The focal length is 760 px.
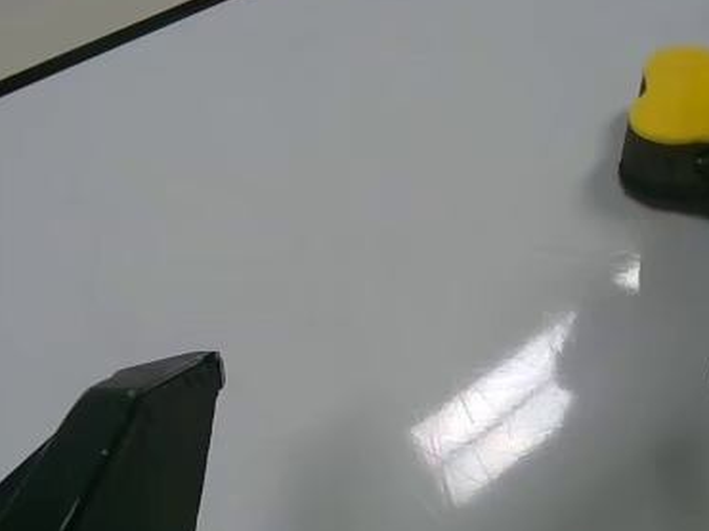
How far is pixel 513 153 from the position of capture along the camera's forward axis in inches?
7.49

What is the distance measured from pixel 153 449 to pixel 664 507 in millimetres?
112

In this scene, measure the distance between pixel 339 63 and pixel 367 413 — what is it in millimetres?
96

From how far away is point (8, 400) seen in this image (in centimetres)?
15.3

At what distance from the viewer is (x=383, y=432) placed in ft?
0.500

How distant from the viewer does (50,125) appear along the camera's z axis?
0.615 feet

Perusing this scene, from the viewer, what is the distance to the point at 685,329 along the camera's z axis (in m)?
0.167

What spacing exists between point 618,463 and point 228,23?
14.9 cm

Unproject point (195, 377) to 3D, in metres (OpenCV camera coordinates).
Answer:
(-0.020, 0.014, 0.097)

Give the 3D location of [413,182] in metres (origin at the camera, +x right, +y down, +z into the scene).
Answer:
(0.014, -0.020, 0.184)

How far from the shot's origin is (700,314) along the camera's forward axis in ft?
0.556

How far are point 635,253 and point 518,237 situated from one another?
0.094 feet

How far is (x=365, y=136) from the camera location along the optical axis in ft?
0.624

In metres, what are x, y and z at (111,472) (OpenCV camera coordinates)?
(-0.022, 0.019, 0.069)

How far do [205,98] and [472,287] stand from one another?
0.083 metres

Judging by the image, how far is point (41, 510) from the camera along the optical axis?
6.4 cm

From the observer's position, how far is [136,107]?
19.2 cm

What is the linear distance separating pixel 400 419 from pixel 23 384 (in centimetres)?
7.6

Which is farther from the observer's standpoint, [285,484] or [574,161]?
[574,161]

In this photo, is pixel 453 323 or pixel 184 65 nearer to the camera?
pixel 453 323

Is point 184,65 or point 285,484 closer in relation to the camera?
point 285,484
